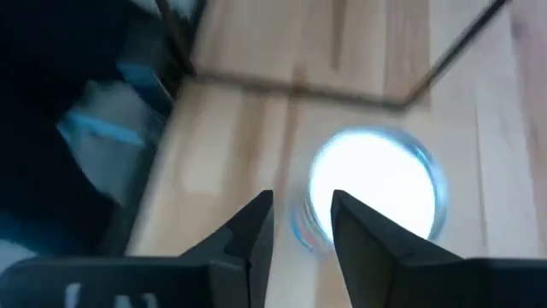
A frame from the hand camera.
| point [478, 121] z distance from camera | 268 mm |
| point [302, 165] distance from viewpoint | 245 mm |
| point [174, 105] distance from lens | 260 mm |
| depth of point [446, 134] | 261 mm |
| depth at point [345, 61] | 289 mm |
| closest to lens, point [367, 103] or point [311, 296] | point [311, 296] |
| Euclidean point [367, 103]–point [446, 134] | 79 mm |
